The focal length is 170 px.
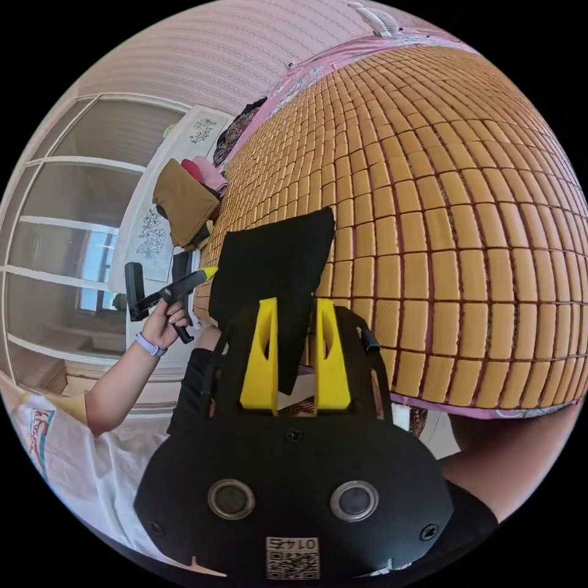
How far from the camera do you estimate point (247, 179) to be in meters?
0.42

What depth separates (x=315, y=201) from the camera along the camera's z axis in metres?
0.21

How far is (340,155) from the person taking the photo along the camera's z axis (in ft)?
0.60

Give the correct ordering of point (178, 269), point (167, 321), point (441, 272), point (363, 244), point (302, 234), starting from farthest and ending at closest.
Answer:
point (178, 269), point (167, 321), point (302, 234), point (363, 244), point (441, 272)

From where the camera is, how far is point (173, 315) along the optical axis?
0.27 m

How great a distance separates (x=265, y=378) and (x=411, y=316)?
11.5cm

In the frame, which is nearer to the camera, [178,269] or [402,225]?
[402,225]

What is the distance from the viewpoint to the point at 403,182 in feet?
0.40

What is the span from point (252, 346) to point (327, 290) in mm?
118

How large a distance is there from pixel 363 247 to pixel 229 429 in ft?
0.55

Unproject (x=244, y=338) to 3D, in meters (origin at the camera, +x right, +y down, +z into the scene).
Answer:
(-0.026, 0.019, 0.085)

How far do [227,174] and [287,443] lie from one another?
931 millimetres

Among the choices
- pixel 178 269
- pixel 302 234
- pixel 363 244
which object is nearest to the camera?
pixel 363 244

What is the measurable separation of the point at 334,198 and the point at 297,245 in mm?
77

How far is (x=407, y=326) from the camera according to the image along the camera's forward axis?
117mm

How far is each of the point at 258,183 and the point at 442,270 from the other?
1.398 ft

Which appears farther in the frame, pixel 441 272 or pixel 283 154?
pixel 283 154

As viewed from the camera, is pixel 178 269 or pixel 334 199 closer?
pixel 334 199

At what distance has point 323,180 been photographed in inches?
7.98

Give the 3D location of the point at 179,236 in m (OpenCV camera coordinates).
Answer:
(-0.436, -0.239, 0.538)

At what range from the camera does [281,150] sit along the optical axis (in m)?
0.31

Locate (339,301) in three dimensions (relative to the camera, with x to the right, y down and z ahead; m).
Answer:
(0.043, 0.001, 0.168)

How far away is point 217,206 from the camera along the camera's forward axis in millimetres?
514
